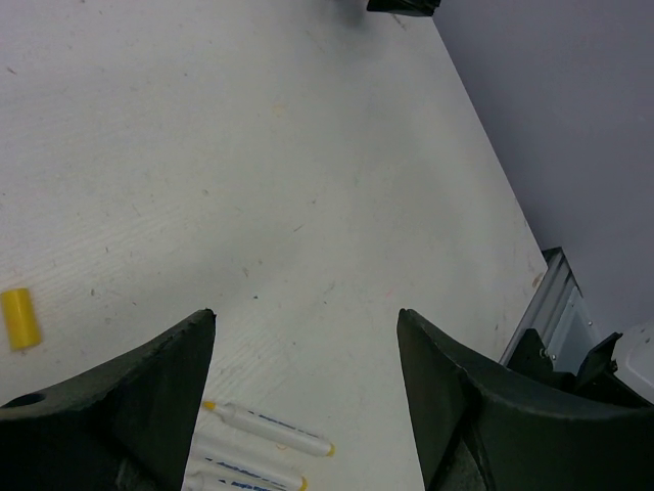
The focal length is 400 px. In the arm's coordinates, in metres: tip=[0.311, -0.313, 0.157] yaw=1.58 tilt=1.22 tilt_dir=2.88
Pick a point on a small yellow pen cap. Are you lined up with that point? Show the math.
Small yellow pen cap: pixel (18, 314)
Where the gripper would land if it went straight down: (184, 337)
Error right in the picture: about -0.089 m
Error up in the picture: about 0.008 m
Picture right, in the arm's axes = (cos(yaw), sin(yaw)) = (cos(1.58), sin(1.58)) = (-0.009, 1.000)
Picture up, in the arm's axes = (-sin(yaw), cos(yaw)) = (-1.000, -0.009)
Move = error right * picture right + error up * picture up = -0.089 * (-0.009, 1.000) + 0.008 * (-1.000, -0.009) = (-0.007, -0.089) m
New position = tip + move = (0.311, -0.313) + (-0.007, -0.089) = (0.304, -0.402) m
Distance to move = sqrt((-0.007)^2 + (-0.089)^2) = 0.089 m
Lined up (within 0.02 m)? 0.089 >= 0.02, so no
